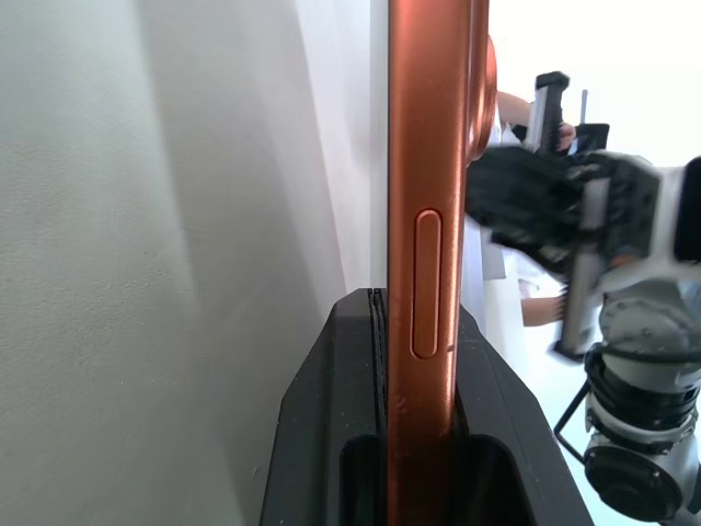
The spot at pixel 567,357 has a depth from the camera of 17.4 centimeters.
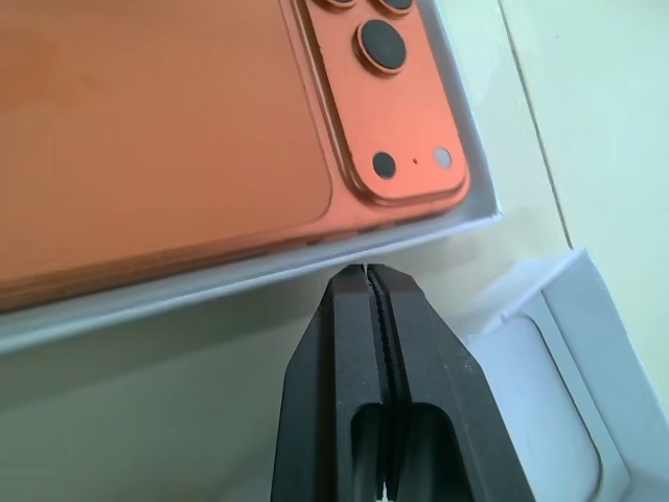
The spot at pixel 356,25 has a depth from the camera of 11.7 centimeters.
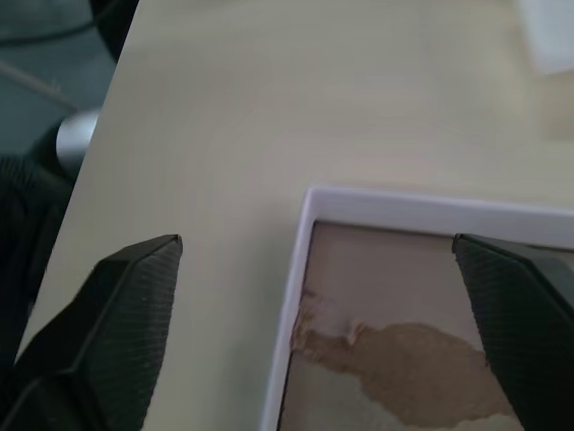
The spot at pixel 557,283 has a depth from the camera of 6.7 centimeters.
